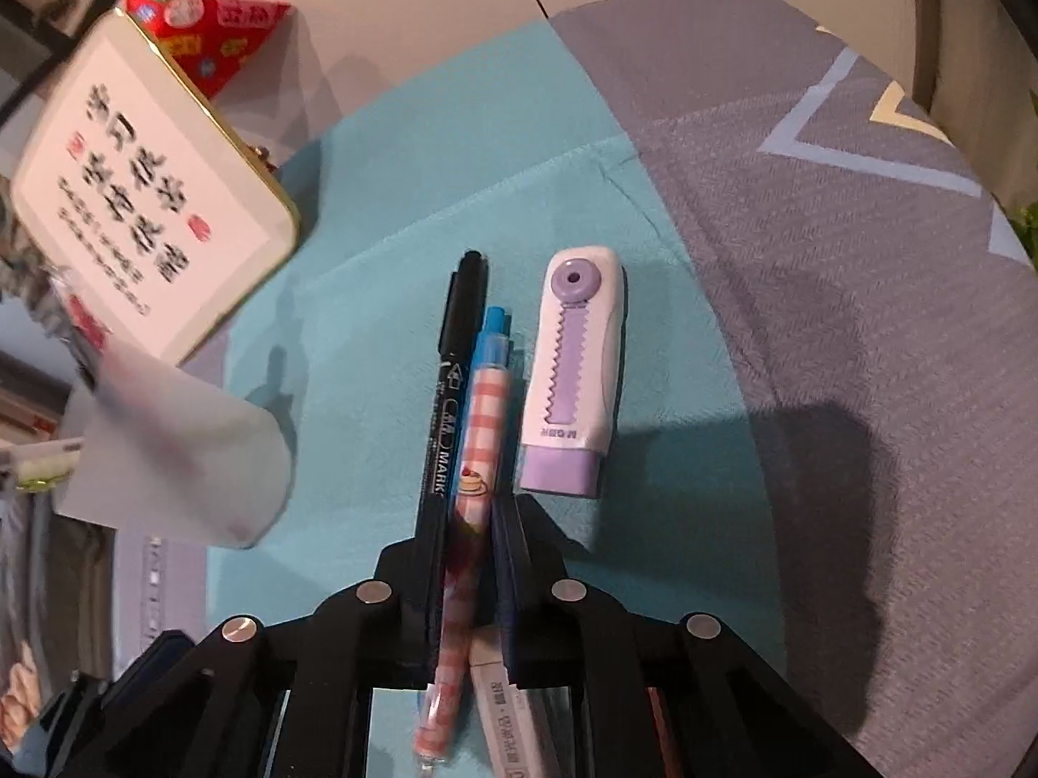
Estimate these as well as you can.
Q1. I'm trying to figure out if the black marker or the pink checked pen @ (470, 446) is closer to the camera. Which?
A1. The pink checked pen

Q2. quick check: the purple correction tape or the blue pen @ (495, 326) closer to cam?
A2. The purple correction tape

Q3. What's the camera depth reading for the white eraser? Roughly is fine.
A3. 9 cm

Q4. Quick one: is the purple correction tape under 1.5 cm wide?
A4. No

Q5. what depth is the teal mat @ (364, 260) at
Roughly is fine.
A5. 21 cm

